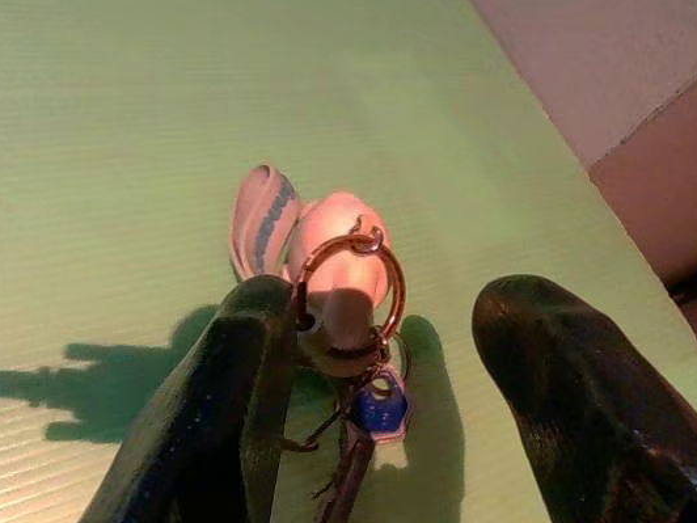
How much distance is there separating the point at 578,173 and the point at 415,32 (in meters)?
0.093

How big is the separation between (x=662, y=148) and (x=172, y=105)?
0.205 metres

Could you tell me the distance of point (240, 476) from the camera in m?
0.063

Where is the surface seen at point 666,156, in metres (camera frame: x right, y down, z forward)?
(0.147, -0.049, 0.242)

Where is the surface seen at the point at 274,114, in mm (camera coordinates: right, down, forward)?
(-25, -49, 178)

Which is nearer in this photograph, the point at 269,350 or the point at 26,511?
the point at 269,350

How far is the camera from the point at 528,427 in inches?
3.38

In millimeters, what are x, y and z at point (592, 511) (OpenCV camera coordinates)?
(32, 32, 68)

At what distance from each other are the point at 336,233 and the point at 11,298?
76 mm

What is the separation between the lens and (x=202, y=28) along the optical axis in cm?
18.6

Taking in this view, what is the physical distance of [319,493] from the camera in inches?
4.82

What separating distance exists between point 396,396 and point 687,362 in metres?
0.128

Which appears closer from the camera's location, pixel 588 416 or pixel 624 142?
pixel 588 416

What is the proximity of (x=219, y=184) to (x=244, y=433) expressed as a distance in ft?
0.345

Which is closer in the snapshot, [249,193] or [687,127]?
[249,193]

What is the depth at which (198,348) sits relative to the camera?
0.246 feet

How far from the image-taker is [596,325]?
76 millimetres

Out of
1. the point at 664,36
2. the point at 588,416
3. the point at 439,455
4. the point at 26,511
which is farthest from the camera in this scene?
the point at 664,36

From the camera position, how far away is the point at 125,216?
14.1 cm

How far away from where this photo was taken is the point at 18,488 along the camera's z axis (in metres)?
0.107

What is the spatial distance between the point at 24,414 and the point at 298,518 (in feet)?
0.206

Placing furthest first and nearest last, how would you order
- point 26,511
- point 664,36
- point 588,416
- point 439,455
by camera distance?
1. point 664,36
2. point 439,455
3. point 26,511
4. point 588,416

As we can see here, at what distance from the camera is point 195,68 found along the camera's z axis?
0.576 feet
